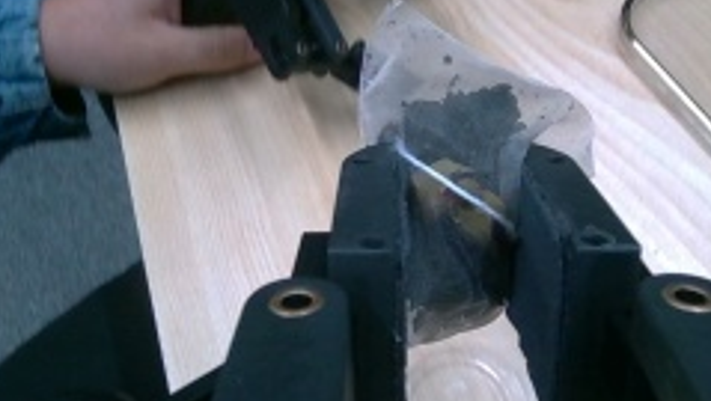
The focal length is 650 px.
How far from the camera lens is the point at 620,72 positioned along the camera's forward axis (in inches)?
12.22

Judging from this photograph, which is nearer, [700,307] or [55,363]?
[700,307]

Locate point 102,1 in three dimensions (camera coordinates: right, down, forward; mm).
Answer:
(-122, -97, 314)

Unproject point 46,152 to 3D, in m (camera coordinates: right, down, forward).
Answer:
(-0.549, -0.087, 1.184)

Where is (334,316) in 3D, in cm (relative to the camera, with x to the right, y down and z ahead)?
(-0.2, 1.2, 6.8)

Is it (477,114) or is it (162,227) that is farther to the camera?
(162,227)

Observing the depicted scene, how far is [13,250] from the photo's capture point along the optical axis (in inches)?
42.47

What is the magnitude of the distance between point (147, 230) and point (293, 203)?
0.067m

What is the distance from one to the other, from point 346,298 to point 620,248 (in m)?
0.033

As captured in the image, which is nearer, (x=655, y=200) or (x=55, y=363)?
(x=655, y=200)

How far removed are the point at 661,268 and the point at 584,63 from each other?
0.387 feet

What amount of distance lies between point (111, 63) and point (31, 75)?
0.117 feet

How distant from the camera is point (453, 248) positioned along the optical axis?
99mm

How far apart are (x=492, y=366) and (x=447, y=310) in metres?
0.147

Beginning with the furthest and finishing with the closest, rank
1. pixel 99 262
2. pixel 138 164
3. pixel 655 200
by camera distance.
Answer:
1. pixel 99 262
2. pixel 138 164
3. pixel 655 200

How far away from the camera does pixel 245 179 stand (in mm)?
309

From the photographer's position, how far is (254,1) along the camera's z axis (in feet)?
0.917

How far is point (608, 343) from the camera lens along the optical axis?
0.255 feet

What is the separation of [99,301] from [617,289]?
420mm

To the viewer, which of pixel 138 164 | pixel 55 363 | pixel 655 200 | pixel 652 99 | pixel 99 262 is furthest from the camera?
pixel 99 262

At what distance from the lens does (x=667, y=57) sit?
12.16 inches

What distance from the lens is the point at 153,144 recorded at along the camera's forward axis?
330mm

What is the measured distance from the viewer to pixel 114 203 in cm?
110.3
